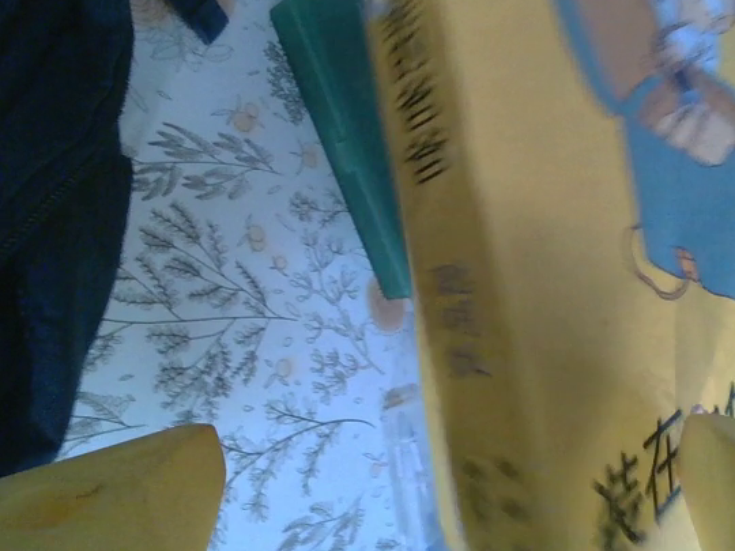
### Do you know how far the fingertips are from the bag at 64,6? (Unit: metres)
Approx. 0.152 m

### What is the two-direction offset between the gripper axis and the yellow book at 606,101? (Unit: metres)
Right: 0.029 m / up: 0.054 m

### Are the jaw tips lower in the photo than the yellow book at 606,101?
Yes

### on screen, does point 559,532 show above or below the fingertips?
Below

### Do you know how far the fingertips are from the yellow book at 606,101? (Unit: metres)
Approx. 0.069 m

